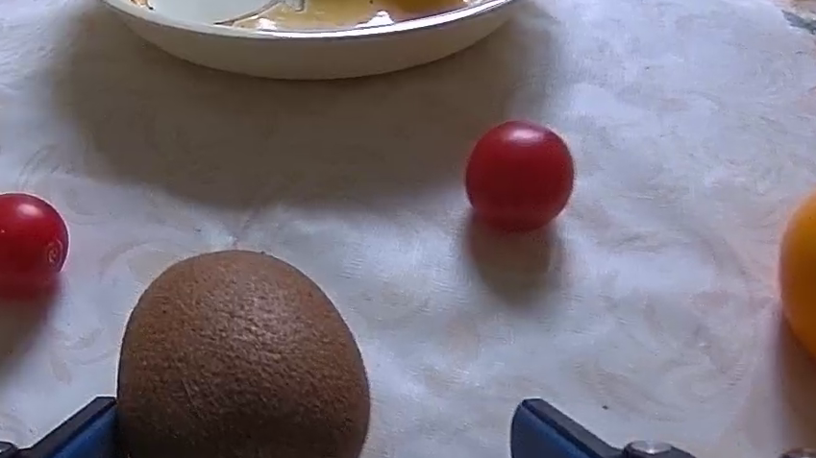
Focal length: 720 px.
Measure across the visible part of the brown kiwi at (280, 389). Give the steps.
Actual size ≈ 4.4 cm
Edge pixels: (119, 362), (369, 404)
Size in the image = √((369 − 119)² + (404 − 362)²) = 254 px
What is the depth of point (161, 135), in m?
0.229
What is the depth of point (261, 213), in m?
0.206
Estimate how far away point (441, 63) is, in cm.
24.8
